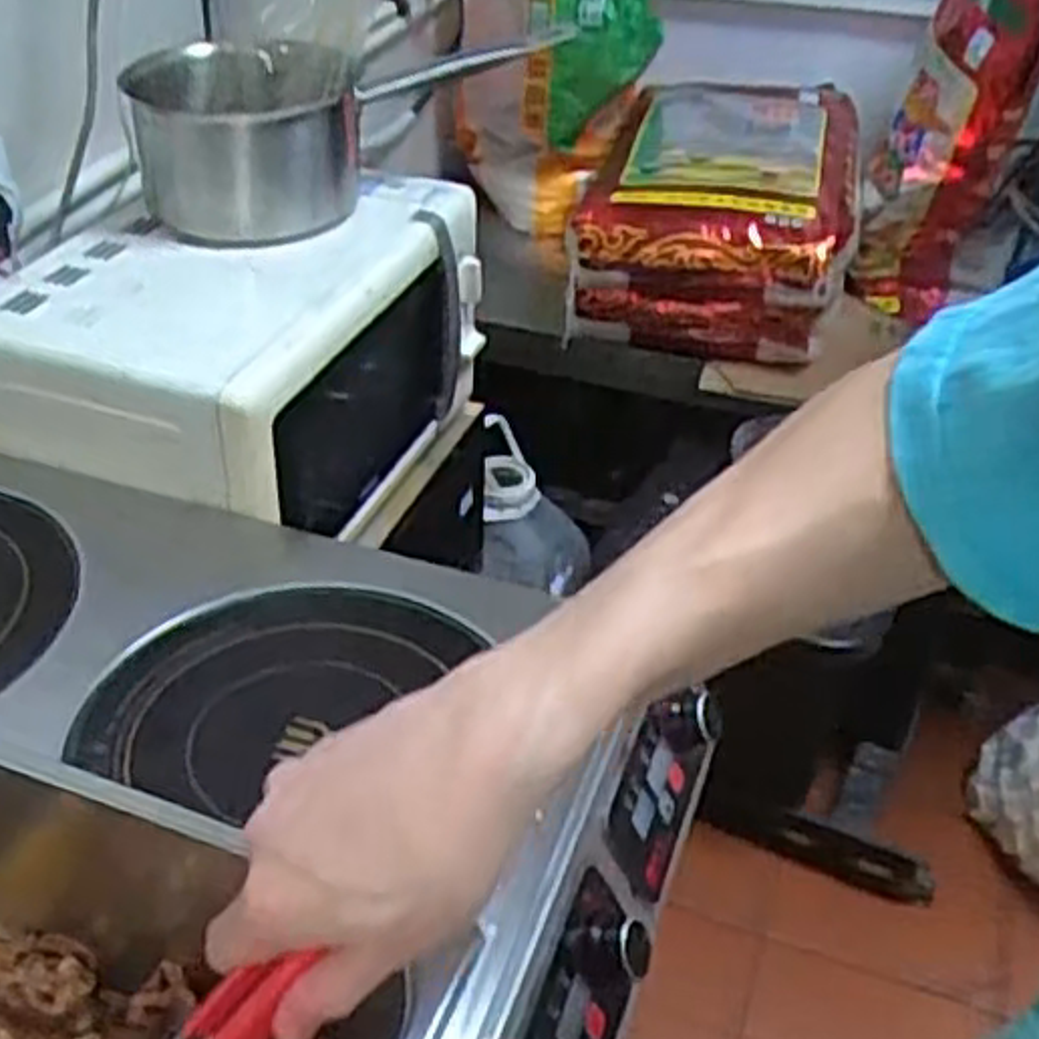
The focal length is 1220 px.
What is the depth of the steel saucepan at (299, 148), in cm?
116.5
